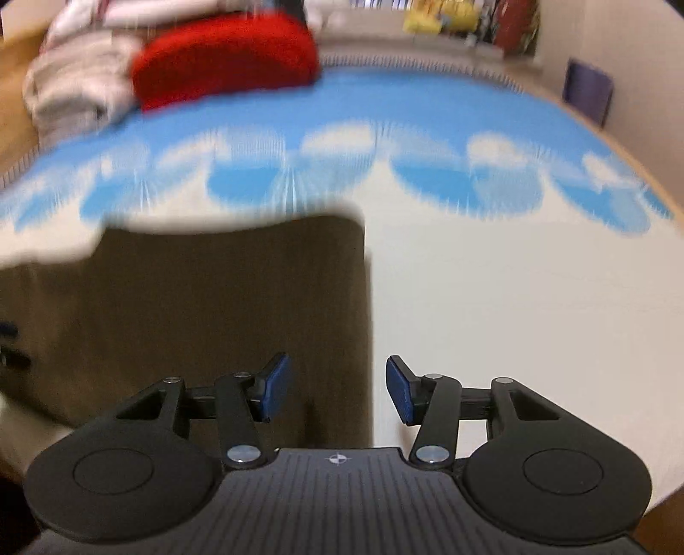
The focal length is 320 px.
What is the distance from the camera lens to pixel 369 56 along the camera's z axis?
1.04 metres

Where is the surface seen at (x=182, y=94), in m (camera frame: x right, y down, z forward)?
(-0.473, -0.585, 0.748)

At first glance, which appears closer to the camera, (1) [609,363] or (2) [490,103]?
(1) [609,363]

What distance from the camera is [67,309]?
0.900 feet

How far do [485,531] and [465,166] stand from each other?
0.53 metres

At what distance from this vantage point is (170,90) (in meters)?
0.73

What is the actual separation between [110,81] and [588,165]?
4.439 ft

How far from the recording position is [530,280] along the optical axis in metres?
0.31

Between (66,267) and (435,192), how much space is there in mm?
511

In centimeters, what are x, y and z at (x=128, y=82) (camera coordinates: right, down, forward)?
(-68.8, -67.4, 70.8)

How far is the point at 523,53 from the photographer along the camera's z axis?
35.41 inches

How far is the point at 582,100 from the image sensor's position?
770 millimetres

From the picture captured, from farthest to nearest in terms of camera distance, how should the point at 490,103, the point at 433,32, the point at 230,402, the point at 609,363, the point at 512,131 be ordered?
the point at 433,32 > the point at 490,103 > the point at 512,131 > the point at 609,363 > the point at 230,402

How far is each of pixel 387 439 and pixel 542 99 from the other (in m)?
1.15

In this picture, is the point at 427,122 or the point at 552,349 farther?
the point at 427,122

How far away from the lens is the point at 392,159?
482mm

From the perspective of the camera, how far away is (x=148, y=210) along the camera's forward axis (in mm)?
422

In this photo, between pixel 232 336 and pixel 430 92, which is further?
pixel 430 92

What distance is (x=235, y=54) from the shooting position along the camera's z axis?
0.66 metres

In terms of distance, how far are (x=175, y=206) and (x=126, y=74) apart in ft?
2.52

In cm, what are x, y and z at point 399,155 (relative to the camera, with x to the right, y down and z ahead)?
(9.6, -22.1, 49.2)

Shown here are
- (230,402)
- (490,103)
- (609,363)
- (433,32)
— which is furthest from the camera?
(433,32)

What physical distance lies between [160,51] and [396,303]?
0.94 m
